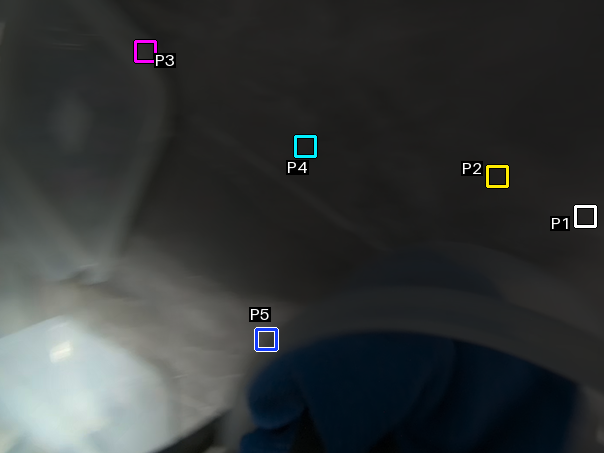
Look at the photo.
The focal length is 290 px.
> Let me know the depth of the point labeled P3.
19.5 centimeters
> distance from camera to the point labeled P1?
10.5 centimeters
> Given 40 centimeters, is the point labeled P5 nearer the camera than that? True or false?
true
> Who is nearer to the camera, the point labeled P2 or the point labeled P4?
the point labeled P2
